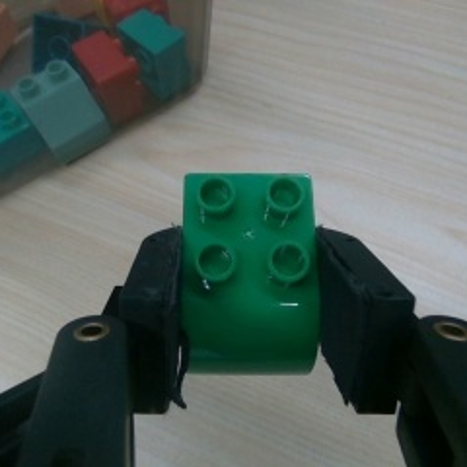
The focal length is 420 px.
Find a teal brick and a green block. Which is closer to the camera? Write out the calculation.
Teal brick: at (53, 96), depth ≈ 18.3 cm
Green block: at (250, 310), depth ≈ 9.3 cm
Compare the depths: 9.3 < 18.3
Answer: green block
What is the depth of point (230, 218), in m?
0.107
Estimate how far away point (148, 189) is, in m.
0.216
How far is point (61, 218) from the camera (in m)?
0.210
